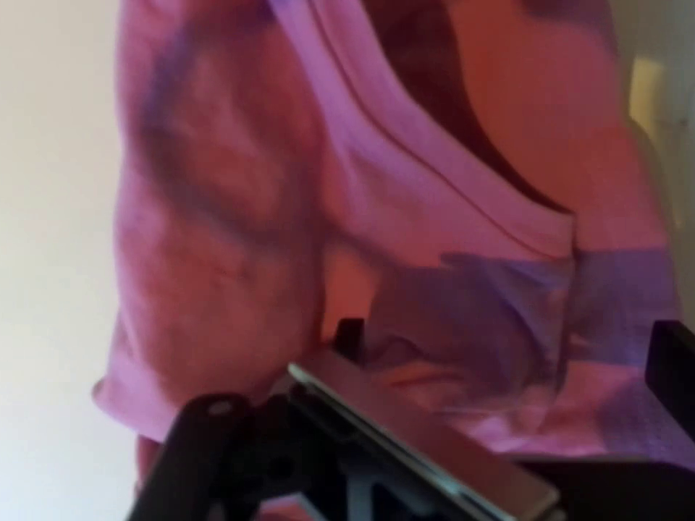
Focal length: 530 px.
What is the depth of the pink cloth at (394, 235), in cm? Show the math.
Actual span ≈ 15.5 cm
Endpoints: (115, 242), (664, 229)
Span in pixels = √((664 − 115)² + (242 − 229)²) = 549 px
Depth = focal length × actual span / span in pixels = 530 × 15.5 / 549 = 15.0 cm
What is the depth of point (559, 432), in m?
0.171
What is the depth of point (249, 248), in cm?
15.4
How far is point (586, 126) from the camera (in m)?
0.148
